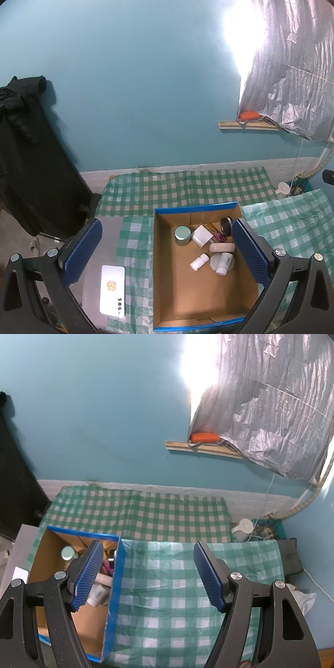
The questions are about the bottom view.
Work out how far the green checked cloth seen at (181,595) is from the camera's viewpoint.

It's roughly 38.1 cm from the lens.

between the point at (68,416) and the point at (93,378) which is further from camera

The point at (68,416), by depth.

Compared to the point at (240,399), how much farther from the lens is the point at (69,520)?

Around 27.1 cm deeper.

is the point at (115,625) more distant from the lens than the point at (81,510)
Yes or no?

no

